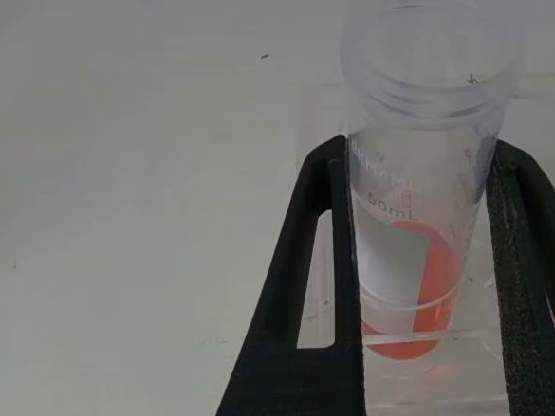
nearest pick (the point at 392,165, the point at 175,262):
the point at 392,165
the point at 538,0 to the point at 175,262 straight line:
232 millimetres
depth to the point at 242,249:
246 millimetres
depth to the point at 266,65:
303 millimetres
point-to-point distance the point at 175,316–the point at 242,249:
35 millimetres
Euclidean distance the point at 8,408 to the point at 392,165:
175 millimetres
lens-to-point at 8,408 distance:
222 millimetres
